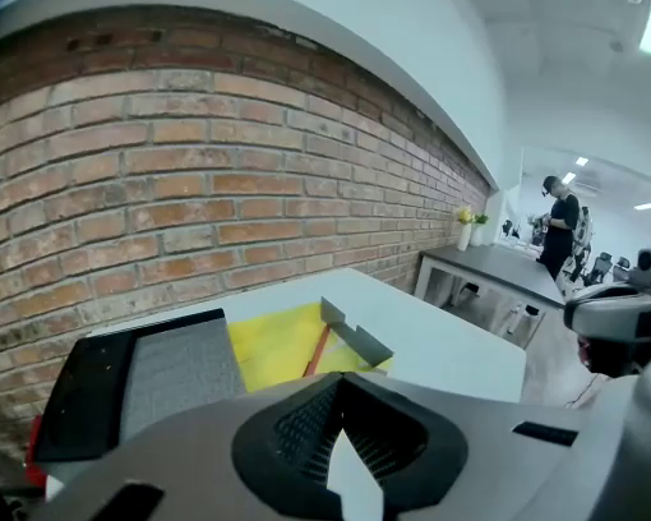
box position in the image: (271, 344)
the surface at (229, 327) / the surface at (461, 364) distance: 41 cm
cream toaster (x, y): no cream toaster visible
